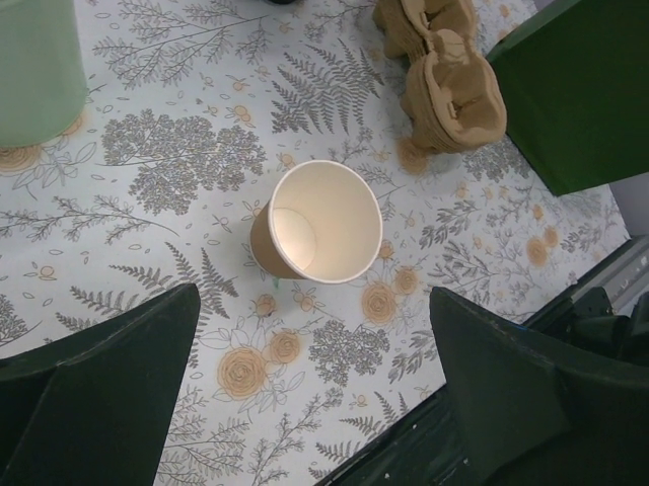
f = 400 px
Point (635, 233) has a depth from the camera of 66.6 cm.
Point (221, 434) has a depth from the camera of 30.6 cm.
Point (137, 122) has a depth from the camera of 31.8 cm.
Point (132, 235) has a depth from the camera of 30.2 cm.
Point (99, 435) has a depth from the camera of 8.3 cm.
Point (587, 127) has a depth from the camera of 45.8 cm.
